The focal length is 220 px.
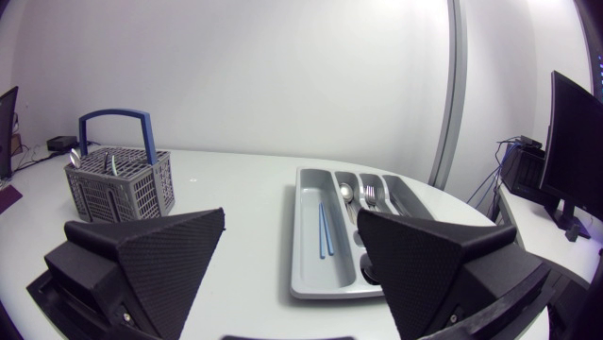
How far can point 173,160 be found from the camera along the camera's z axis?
2.123 feet

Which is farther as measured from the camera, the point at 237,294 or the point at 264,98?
the point at 264,98

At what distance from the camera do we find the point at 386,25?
658 mm

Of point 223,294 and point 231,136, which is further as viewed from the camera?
point 231,136

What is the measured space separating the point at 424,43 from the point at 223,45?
817 mm

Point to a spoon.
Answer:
[347,194]

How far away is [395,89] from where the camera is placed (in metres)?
0.759

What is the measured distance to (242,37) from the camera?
64.1 centimetres

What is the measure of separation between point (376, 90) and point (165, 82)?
2.723 feet

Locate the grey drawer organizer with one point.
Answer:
(304,264)

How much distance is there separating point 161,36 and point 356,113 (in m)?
0.846

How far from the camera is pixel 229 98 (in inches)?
28.55

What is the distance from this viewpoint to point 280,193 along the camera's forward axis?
1.720 ft

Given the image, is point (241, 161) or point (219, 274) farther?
point (241, 161)

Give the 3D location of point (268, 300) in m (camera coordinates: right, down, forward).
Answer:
(-0.040, 0.168, 0.236)

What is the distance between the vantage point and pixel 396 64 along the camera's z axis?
2.367 feet

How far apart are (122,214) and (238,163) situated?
0.440 meters

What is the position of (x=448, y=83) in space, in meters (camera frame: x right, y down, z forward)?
(0.499, -0.281, 0.554)

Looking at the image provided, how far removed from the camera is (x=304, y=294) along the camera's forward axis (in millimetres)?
223
